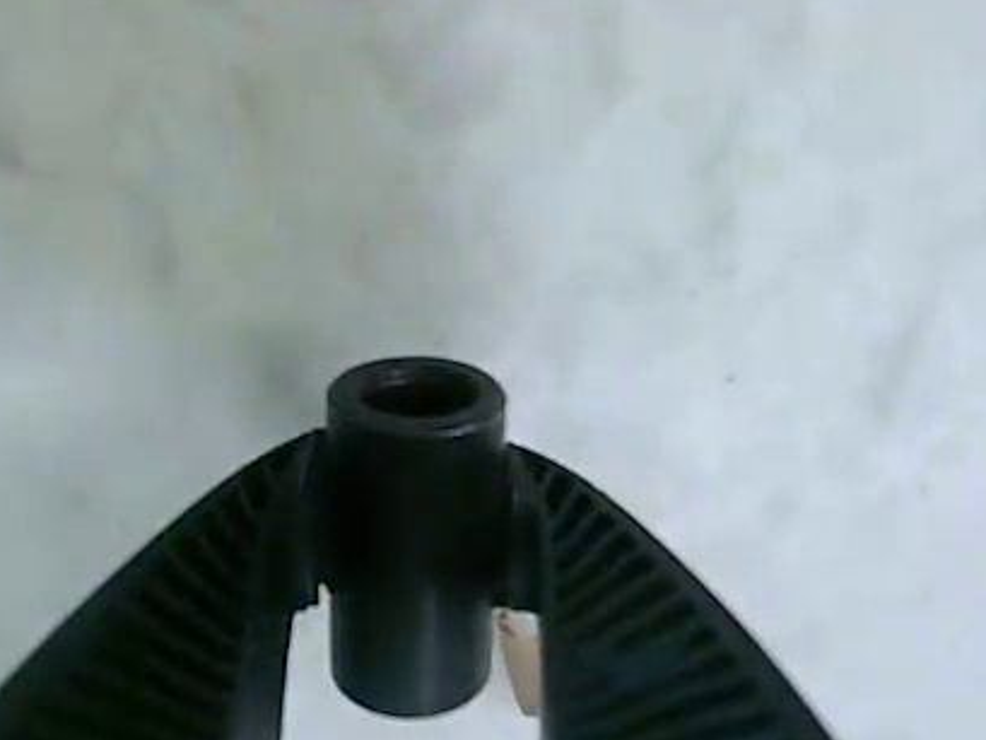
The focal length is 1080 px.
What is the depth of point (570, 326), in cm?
15.1
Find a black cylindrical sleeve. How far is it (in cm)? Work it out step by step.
Position in the image: (411, 567)
Opposite edges: (417, 360), (417, 714)
Size in pixels = 714 − 360 = 354 px
Actual size ≈ 4.2 cm
Distance from the camera = focal length × actual size / size in pixels = 1080 × 4.2 / 354 = 12.8 cm
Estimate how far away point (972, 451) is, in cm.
16.1
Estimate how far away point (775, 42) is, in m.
0.14
